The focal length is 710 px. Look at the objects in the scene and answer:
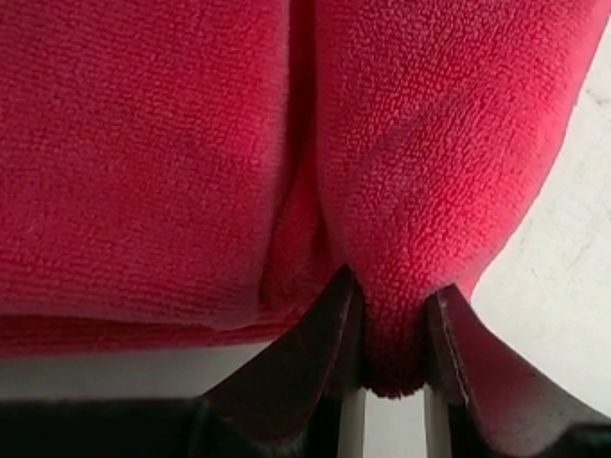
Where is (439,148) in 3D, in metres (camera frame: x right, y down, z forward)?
(0.023, -0.014, 0.120)

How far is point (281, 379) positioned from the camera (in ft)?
0.30

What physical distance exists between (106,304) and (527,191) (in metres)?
0.08

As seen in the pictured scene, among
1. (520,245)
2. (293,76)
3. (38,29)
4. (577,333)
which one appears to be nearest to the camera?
(38,29)

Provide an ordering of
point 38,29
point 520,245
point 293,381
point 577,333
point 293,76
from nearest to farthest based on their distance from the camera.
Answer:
point 293,381
point 38,29
point 293,76
point 520,245
point 577,333

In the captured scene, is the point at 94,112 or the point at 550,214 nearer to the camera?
the point at 94,112

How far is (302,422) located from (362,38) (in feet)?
0.24

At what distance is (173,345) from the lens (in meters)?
0.15

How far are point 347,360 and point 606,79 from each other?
19.1 centimetres

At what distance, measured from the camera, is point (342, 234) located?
0.13 metres

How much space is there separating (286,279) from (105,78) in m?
0.05

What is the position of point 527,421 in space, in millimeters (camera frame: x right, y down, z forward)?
(23, 20, 73)

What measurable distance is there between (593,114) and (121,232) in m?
0.18

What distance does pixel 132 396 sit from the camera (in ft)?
0.53

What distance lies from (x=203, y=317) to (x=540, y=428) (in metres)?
0.08

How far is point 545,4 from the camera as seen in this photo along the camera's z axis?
4.75 inches

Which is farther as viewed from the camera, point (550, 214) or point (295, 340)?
point (550, 214)

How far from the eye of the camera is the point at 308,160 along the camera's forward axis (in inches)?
5.62

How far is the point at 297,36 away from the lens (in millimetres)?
138

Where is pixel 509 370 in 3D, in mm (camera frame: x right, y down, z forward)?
(27, 19, 91)

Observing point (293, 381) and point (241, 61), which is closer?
point (293, 381)

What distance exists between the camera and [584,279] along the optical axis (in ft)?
0.85

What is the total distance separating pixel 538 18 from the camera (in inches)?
4.76
